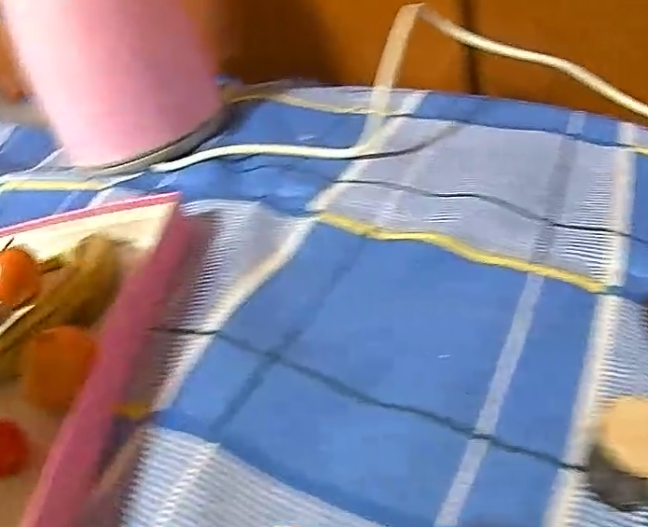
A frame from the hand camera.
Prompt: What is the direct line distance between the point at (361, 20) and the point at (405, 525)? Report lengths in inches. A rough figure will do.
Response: Straight line: 17 in.

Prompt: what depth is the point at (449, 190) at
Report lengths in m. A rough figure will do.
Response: Looks like 0.35 m.

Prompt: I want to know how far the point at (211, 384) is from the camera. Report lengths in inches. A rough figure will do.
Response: 9 in.

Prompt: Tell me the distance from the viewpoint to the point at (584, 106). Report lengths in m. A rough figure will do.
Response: It's about 0.43 m away.

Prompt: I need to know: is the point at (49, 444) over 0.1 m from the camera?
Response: yes

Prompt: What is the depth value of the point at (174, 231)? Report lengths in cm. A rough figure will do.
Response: The depth is 31 cm.

